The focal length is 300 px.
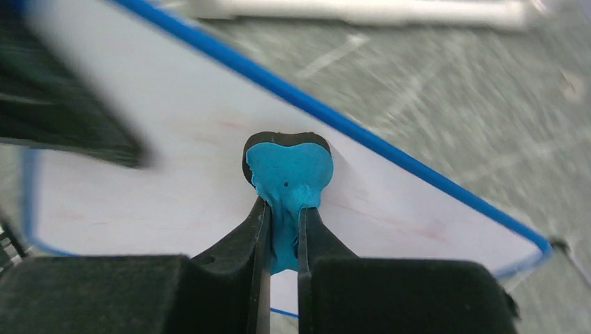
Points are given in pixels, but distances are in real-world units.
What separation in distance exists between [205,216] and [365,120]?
0.770 feet

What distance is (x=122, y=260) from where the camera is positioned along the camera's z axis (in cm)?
3.5

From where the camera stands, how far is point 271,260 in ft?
0.384

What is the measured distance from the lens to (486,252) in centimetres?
19.7

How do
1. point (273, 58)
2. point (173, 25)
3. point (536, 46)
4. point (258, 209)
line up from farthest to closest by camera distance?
point (536, 46), point (273, 58), point (258, 209), point (173, 25)

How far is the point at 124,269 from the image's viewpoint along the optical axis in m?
0.034

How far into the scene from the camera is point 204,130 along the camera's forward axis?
0.131 meters

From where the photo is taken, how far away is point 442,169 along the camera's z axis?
1.175ft

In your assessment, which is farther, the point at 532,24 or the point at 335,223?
the point at 532,24

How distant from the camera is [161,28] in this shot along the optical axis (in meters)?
0.100

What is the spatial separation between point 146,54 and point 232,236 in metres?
0.071

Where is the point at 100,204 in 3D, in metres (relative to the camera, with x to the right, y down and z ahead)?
(-0.112, 0.022, 0.168)

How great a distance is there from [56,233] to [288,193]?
168 millimetres

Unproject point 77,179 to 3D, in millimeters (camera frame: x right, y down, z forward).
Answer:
(-115, 7, 154)

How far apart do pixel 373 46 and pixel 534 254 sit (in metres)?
0.266

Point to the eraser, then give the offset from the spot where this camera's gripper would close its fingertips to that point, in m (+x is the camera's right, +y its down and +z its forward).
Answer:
(287,170), offset (0.000, -0.017, -0.027)

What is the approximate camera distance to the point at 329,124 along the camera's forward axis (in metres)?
0.128

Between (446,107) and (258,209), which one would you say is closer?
(258,209)
